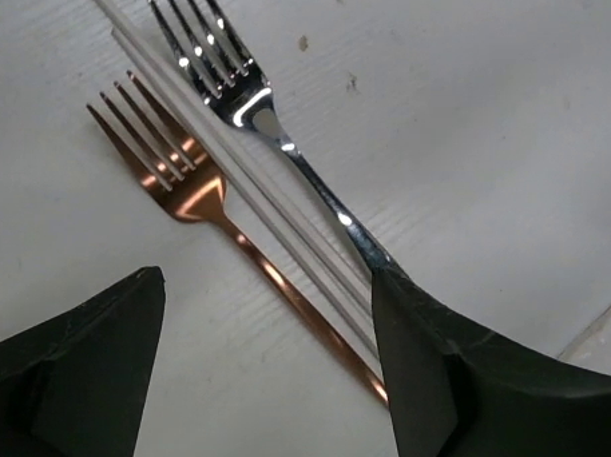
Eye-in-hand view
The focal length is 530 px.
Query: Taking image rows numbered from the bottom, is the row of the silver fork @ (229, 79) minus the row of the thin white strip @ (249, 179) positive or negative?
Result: Positive
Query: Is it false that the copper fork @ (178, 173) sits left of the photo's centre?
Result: No
